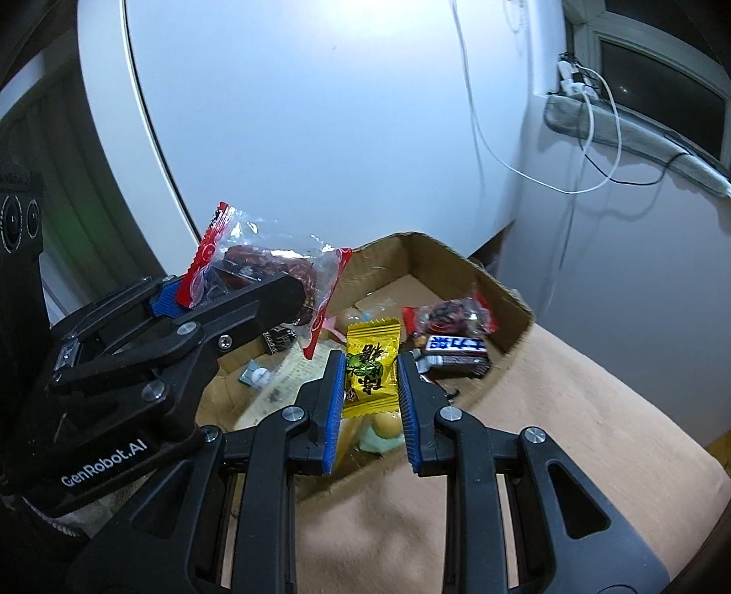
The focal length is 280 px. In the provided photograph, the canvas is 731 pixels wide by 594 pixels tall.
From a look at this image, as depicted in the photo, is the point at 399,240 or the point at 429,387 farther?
the point at 399,240

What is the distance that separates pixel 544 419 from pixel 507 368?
60 mm

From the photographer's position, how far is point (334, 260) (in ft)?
0.399

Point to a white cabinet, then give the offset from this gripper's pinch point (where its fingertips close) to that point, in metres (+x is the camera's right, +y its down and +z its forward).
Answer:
(320, 114), offset (-0.045, -0.196, 0.091)

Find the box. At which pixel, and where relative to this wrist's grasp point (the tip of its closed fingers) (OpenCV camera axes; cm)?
[498,293], offset (10.8, -3.3, 8.8)

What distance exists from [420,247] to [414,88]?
0.624 feet

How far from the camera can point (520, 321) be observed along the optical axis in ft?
0.662

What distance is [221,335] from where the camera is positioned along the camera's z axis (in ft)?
0.260

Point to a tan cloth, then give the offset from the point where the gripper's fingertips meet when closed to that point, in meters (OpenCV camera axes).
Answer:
[571,434], offset (0.169, 0.085, 0.036)

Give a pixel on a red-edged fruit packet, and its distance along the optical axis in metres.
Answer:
(450, 315), 0.226 metres

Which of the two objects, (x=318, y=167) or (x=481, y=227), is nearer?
(x=318, y=167)

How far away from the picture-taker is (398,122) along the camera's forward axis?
0.910 ft

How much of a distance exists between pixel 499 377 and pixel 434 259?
0.435 feet

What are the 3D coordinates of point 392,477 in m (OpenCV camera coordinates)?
(0.018, 0.140, 0.176)

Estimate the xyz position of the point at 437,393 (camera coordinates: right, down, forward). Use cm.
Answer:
(2.4, 3.6, 9.1)

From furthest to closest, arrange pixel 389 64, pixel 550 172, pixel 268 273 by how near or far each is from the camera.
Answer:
1. pixel 550 172
2. pixel 389 64
3. pixel 268 273

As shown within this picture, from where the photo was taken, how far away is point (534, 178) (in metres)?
0.519

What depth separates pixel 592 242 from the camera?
46.7 centimetres

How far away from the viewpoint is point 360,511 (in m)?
0.157

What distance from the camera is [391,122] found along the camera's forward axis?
27.2cm

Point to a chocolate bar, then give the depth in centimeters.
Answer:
[457, 350], 21.5 centimeters

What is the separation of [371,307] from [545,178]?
50.9 centimetres
